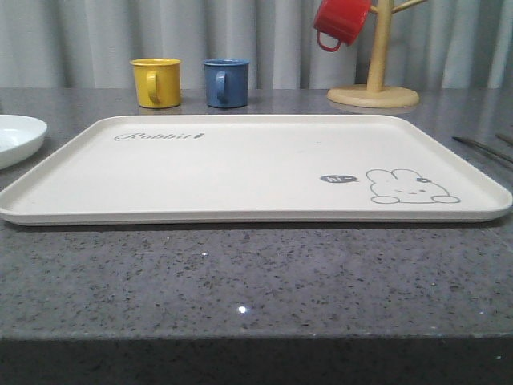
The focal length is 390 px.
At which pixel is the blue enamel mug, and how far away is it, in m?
(227, 79), 0.591 m
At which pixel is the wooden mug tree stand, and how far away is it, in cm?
(375, 94), 66.7 cm
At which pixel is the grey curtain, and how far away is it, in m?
(437, 44), 0.811 m
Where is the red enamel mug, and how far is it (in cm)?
(345, 21), 60.9 cm
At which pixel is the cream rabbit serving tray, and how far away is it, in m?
(435, 180), 0.346 m
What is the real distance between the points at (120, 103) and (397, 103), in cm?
52.1
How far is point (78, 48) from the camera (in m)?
0.814
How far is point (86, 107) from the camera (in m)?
0.861
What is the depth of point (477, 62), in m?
0.832
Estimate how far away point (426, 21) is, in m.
0.794
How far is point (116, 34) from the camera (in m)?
0.739
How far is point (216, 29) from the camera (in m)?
0.802
